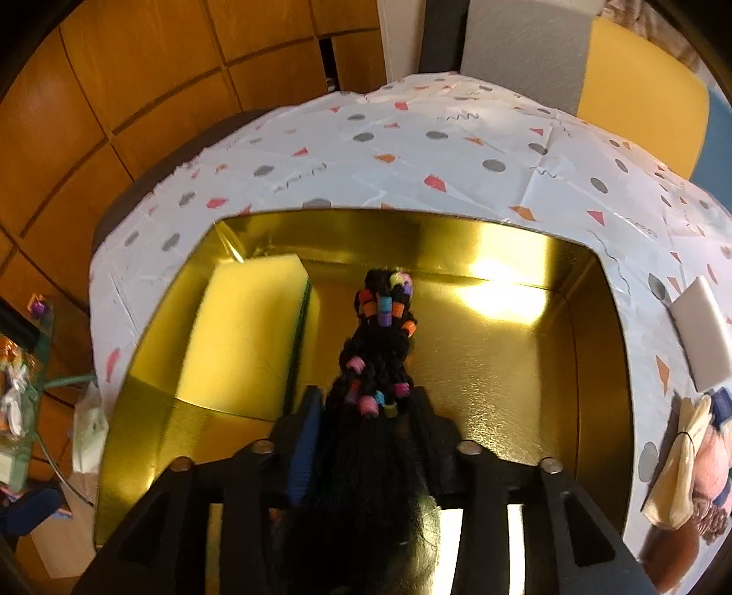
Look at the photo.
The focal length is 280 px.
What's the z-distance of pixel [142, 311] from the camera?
9.0 in
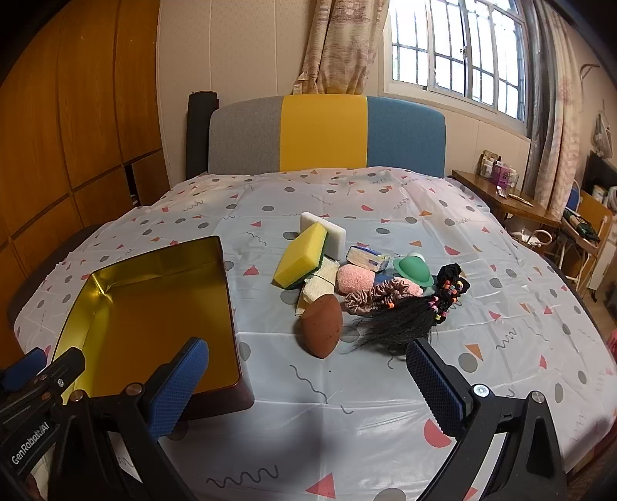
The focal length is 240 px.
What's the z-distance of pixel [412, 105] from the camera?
31.9 in
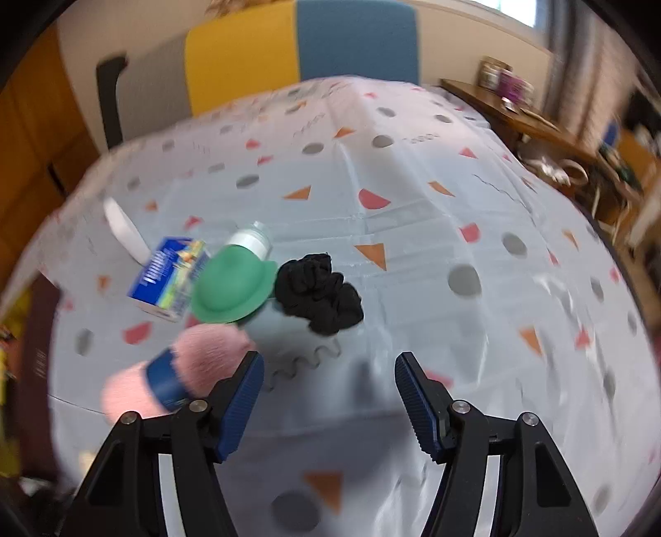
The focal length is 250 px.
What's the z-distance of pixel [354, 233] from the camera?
9.0 in
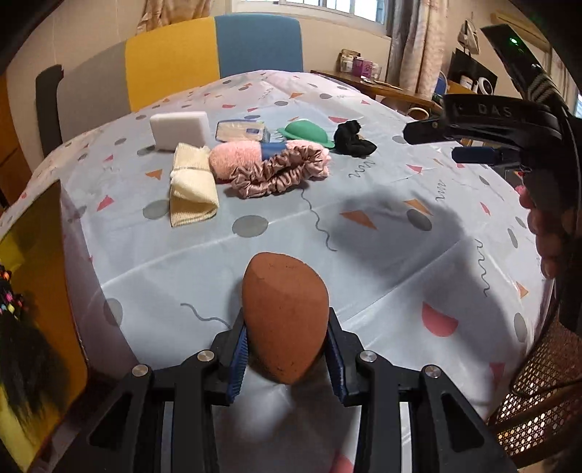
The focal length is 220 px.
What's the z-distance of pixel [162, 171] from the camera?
9.3 in
